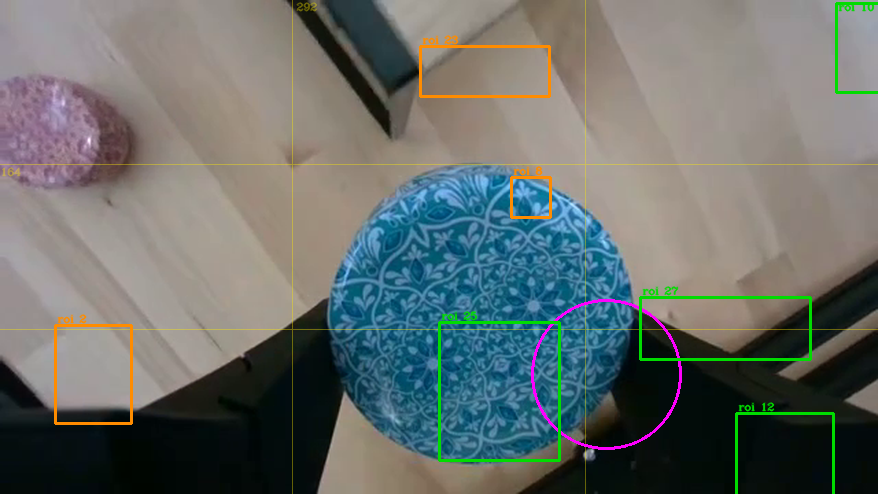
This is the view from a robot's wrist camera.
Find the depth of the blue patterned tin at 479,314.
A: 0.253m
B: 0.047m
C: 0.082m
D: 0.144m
C
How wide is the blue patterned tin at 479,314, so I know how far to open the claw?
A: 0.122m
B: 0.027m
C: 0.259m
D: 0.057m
D
